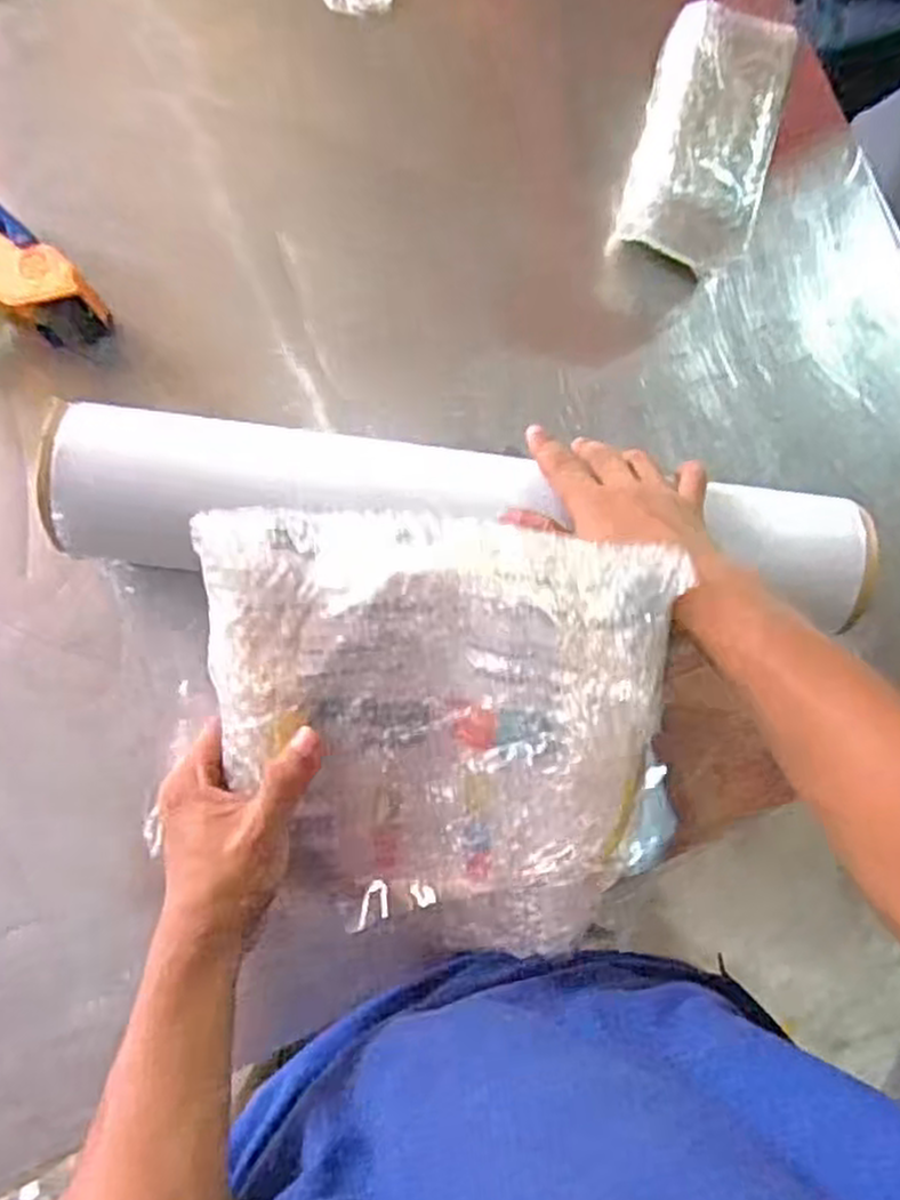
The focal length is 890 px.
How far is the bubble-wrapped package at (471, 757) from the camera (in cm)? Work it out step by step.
Edge pixels: (202, 585), (692, 585)
Actual size ≈ 26.3 cm
Size in the image = 692 − 202 = 490 px
Distance = focal length × actual size / size in the image = 890 × 26.3 / 490 = 47.8 cm
